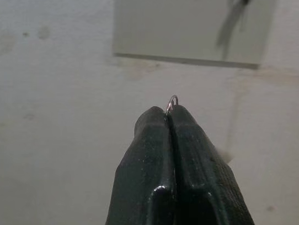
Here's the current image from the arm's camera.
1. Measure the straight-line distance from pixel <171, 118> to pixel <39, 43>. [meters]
0.468 meters.
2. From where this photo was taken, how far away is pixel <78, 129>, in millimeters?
525 millimeters.
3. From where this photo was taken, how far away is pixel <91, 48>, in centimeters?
45.2 centimeters.
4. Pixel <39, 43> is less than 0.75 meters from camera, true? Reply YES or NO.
YES.
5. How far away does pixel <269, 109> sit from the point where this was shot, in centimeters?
46.1 centimeters.
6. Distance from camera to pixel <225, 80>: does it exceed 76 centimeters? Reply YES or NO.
NO.
